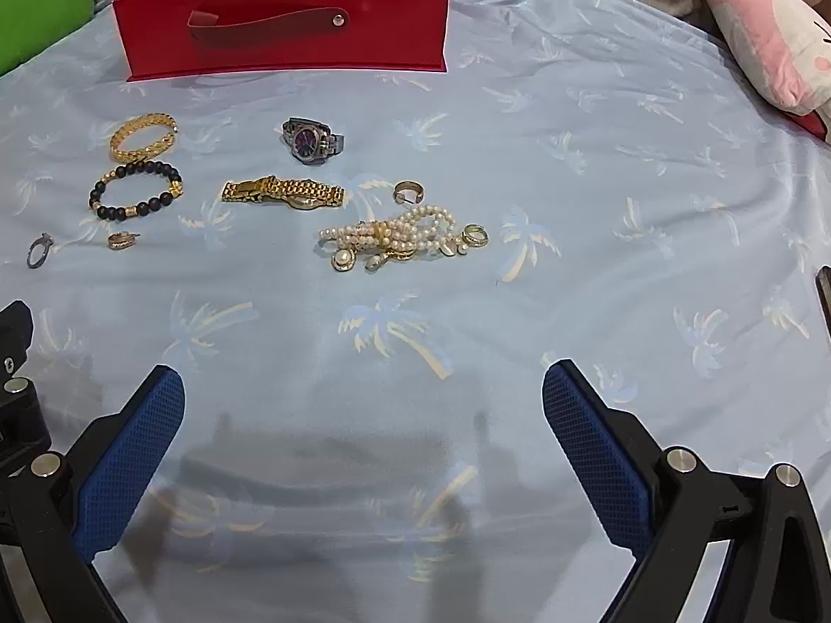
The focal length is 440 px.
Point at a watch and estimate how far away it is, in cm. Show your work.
Position in the image: (309, 139)
Endpoints: (304, 163), (317, 122)
Apparent size = √((317 - 304)² + (163 - 122)²) = 43 px
Physical size ≈ 2.8 cm
Distance from the camera = focal length · physical size / apparent size = 440 · 2.8 / 43 = 28.7 cm
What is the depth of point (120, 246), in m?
0.234
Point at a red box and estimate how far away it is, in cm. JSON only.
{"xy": [341, 1], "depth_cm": 33.8}
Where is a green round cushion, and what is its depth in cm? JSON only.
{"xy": [24, 16], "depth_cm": 47.1}
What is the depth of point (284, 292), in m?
0.214
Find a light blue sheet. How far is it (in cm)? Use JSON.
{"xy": [364, 509], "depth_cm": 14.4}
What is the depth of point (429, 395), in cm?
17.7
